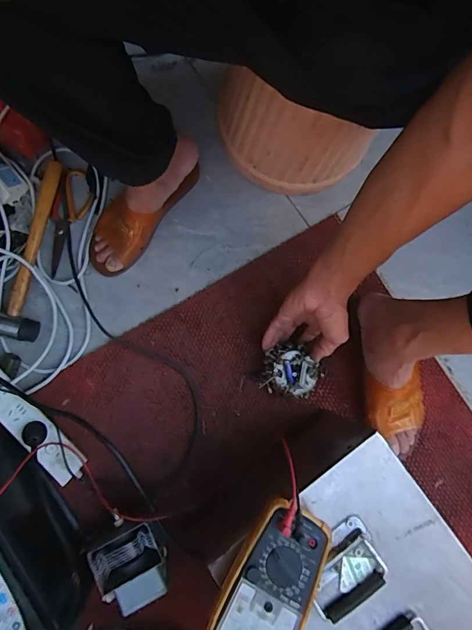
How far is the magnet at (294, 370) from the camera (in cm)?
63.4
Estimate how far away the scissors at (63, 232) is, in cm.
71.1
